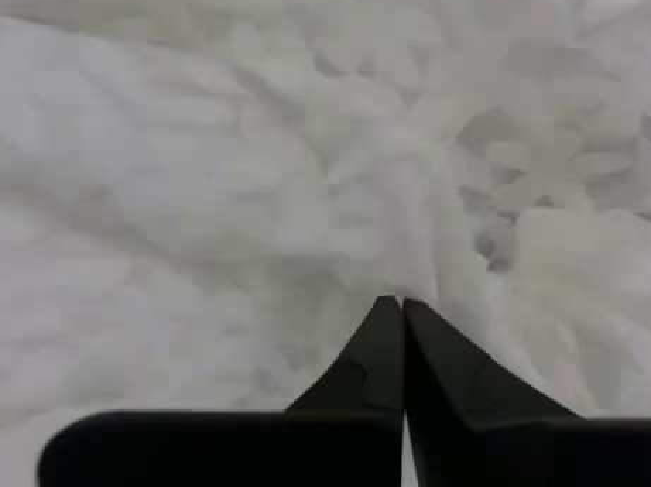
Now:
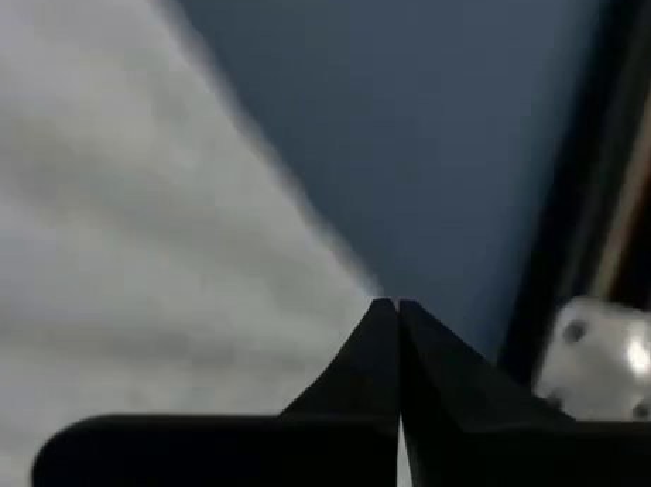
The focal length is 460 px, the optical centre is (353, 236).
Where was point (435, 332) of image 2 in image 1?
on the gripper
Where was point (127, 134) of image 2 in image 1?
out of view
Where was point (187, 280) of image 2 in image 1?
out of view
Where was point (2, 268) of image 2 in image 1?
out of view
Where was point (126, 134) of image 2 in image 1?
out of view
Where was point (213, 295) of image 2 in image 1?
out of view
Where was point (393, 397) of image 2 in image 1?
on the gripper
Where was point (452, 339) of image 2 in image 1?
on the gripper
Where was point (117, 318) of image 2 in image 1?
out of view
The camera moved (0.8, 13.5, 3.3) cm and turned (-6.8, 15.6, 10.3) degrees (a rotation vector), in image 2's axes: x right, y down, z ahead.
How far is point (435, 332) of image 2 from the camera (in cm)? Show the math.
Same point in image 1: it moves with the camera, so can't triangulate
Depth by eye ≈ 8.4 cm
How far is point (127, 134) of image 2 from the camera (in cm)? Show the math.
Same point in image 1: out of view, so can't triangulate
Depth by eye ≈ 14.0 cm
